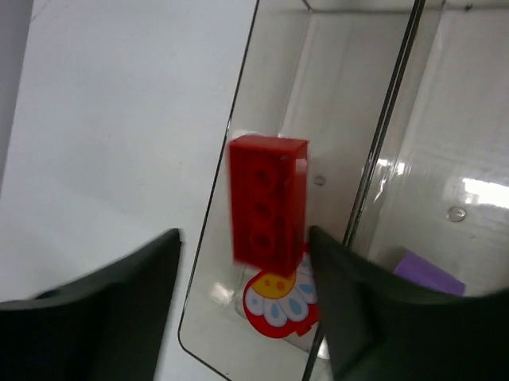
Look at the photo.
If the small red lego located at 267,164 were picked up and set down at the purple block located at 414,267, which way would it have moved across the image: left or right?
right
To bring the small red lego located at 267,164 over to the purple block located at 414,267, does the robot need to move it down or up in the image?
down
